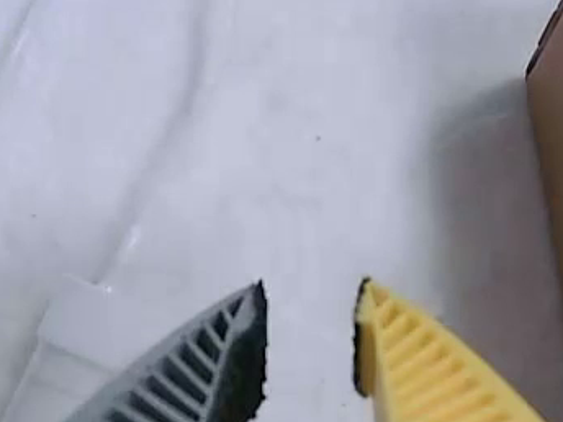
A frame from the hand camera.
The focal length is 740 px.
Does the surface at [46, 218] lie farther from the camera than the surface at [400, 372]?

yes

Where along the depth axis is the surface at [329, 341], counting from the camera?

20 cm

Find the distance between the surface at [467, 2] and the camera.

24 cm

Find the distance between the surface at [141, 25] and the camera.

23 cm

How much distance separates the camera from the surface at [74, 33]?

23 cm

